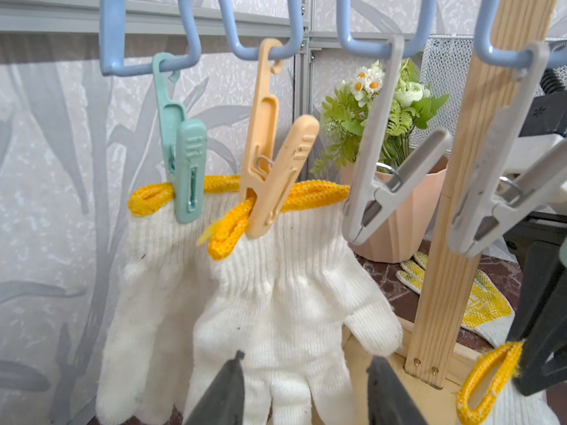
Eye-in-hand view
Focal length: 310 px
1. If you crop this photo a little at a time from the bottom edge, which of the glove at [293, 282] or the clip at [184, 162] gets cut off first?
The glove
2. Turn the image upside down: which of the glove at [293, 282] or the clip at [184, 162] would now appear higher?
The glove
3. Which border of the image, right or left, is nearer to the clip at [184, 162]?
Left
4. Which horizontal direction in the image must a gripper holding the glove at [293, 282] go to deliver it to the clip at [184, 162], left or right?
Left
